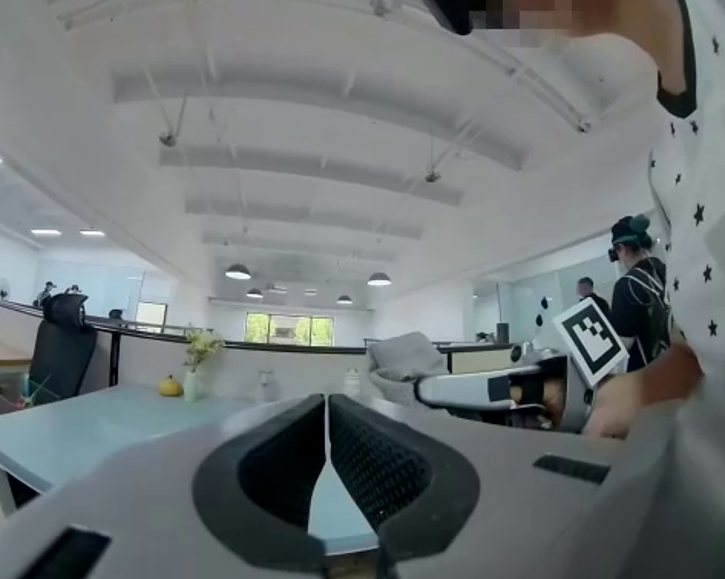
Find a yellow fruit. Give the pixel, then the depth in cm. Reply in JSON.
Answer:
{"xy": [167, 388], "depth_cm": 73.6}

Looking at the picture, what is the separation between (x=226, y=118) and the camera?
2.38 meters

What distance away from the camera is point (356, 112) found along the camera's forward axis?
2.43 metres

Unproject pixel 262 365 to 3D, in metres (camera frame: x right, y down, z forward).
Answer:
(-0.420, 0.331, 0.911)

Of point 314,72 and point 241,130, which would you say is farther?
point 241,130

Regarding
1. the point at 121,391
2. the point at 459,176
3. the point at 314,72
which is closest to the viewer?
the point at 121,391

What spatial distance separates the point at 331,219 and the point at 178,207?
346.3 cm

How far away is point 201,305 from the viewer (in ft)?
16.77

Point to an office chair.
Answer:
(60, 345)

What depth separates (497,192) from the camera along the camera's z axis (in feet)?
13.78

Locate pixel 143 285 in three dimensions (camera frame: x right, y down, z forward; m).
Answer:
(-5.145, -0.087, 4.053)

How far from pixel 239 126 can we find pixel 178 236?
299.7cm

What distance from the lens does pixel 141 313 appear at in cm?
392.7

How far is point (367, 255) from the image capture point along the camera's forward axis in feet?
21.30

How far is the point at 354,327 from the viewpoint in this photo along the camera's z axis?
6.53m

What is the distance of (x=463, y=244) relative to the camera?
4.90 metres

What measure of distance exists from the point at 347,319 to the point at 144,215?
17.803ft

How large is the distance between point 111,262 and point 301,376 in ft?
19.61

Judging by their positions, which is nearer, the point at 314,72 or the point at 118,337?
the point at 118,337
